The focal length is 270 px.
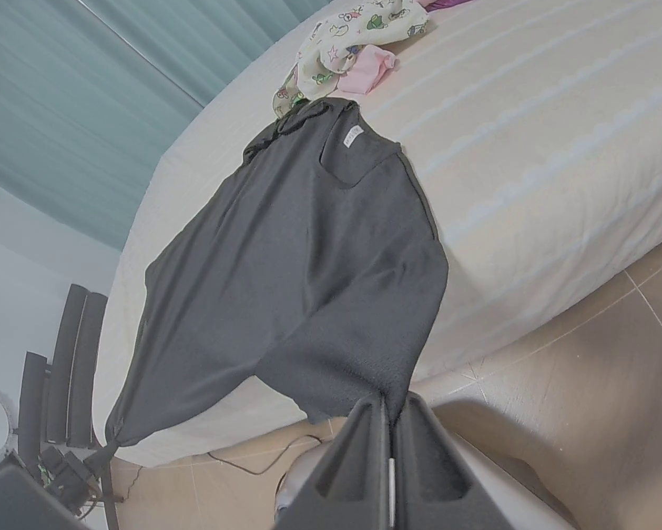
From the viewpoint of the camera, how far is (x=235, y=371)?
299mm

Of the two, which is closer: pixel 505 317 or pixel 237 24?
pixel 505 317

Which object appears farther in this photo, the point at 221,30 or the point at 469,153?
the point at 221,30

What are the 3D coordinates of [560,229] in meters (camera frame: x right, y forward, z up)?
(0.184, 0.171, 0.028)

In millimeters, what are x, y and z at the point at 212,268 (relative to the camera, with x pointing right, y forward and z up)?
(-185, 419, -6)

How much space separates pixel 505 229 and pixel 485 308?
0.250 ft

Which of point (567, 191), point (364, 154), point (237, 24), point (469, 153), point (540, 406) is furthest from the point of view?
point (237, 24)

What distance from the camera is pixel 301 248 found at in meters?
0.30

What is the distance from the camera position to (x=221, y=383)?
315 mm

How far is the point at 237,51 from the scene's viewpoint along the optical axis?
1332 millimetres

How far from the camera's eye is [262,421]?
1.252ft

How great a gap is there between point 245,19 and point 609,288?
195.8cm

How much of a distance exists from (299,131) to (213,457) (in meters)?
1.17

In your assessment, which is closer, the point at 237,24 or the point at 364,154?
the point at 364,154

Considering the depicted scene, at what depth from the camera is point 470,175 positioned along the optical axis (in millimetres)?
217

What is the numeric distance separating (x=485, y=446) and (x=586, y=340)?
299 millimetres

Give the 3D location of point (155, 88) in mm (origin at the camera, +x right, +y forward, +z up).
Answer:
(-1138, 1396, 1058)

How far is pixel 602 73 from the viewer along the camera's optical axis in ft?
0.51

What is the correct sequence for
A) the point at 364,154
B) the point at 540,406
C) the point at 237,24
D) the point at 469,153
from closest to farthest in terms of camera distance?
the point at 469,153 < the point at 364,154 < the point at 540,406 < the point at 237,24

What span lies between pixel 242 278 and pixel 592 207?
39.1cm

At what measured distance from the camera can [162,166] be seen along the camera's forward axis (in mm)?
1258

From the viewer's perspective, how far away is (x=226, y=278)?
382mm

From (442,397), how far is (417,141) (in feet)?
1.74
